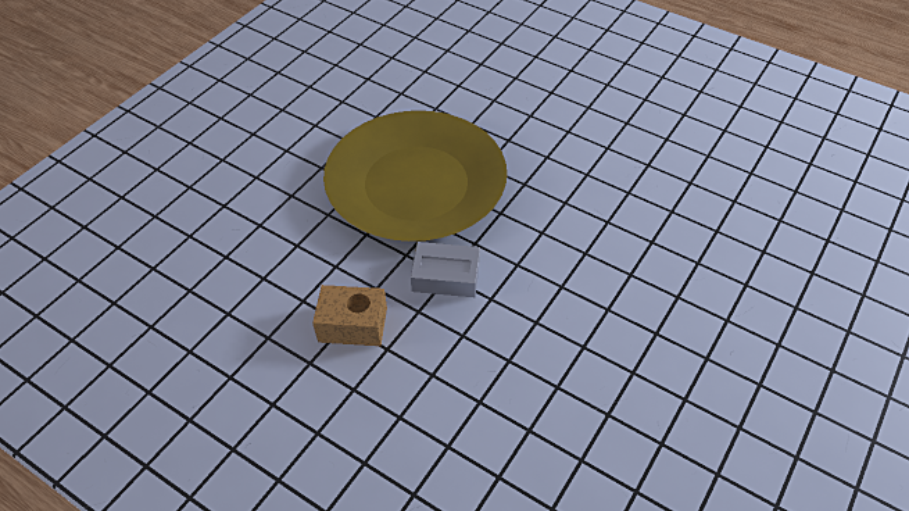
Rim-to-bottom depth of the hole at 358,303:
16 millimetres
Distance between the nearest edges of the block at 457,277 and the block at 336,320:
31 millimetres
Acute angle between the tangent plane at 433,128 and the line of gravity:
67°
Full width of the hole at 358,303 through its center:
22 millimetres
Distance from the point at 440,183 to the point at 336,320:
223 millimetres
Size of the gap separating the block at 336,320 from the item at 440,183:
70 millimetres
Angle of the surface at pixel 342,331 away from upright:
2°
